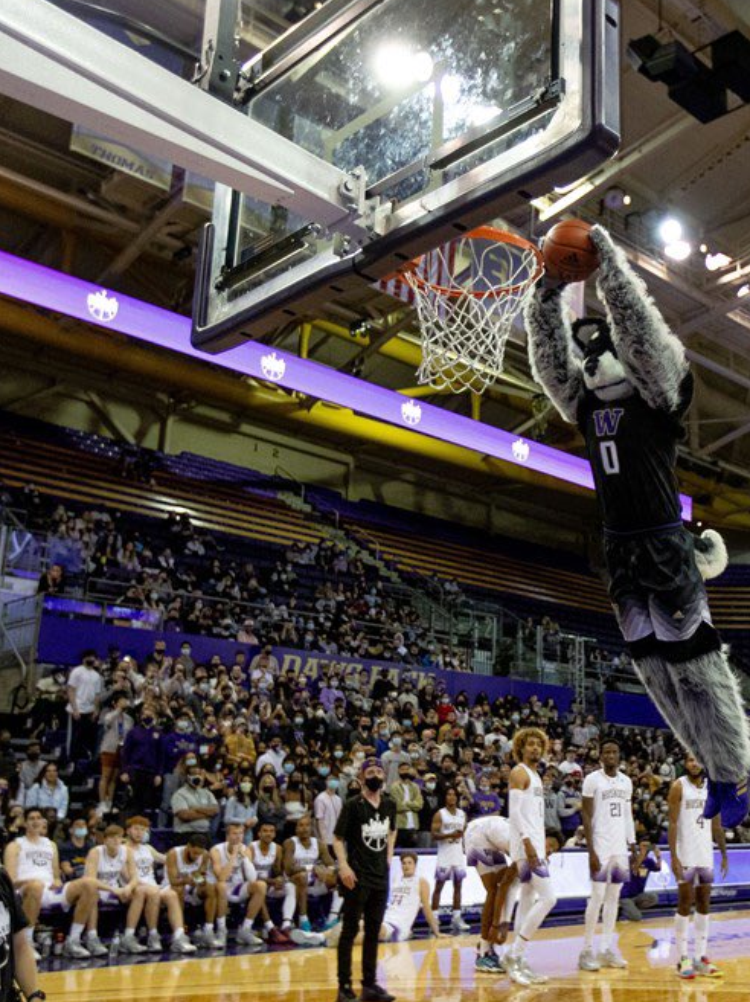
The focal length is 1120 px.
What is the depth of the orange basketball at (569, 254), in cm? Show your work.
Edges: (569, 218), (569, 283)
True span ≈ 15.6 cm
Span in pixels = 283 - 218 = 65 px
Depth = focal length × true span / span in pixels = 1120 × 15.6 / 65 = 268.8 cm
